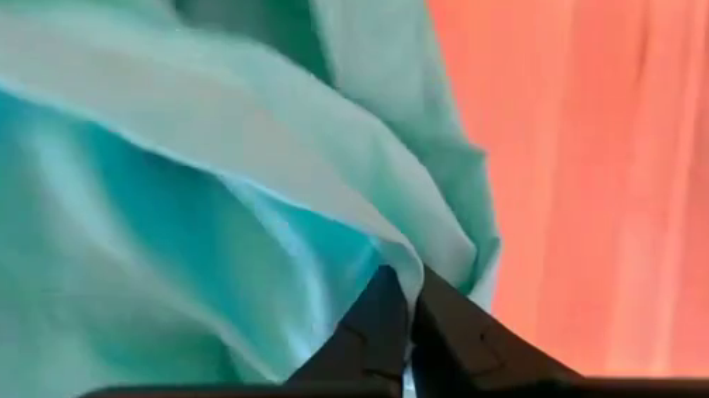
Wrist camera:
> Order the point at (x=469, y=71) and the point at (x=176, y=298) by distance to the camera: which is closest?
The point at (x=176, y=298)
> If I'm looking through this camera, how far away is the point at (x=560, y=249)? No need to be exact.
225 millimetres
> Assess if the point at (x=186, y=329) is at a larger distance from the camera than the point at (x=649, y=108).
Nope
> In this picture, how far from the camera is the point at (x=695, y=307)? No need to be exact.
258 millimetres
> please estimate depth for the point at (x=491, y=63)
No need to be exact.
214 millimetres
